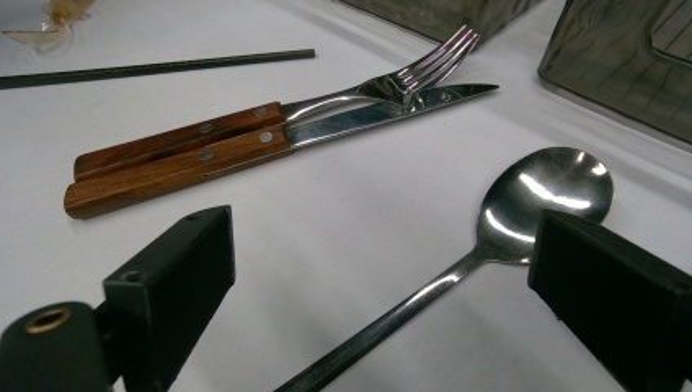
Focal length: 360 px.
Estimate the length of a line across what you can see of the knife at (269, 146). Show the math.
Physical span ~ 19.8 cm
Opposite edges: (65, 203), (488, 85)
Apparent span = sqrt((488 - 65)**2 + (203 - 85)**2) = 439 px
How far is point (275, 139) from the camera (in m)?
0.158
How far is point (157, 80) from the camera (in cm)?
21.0
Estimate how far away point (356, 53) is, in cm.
20.8
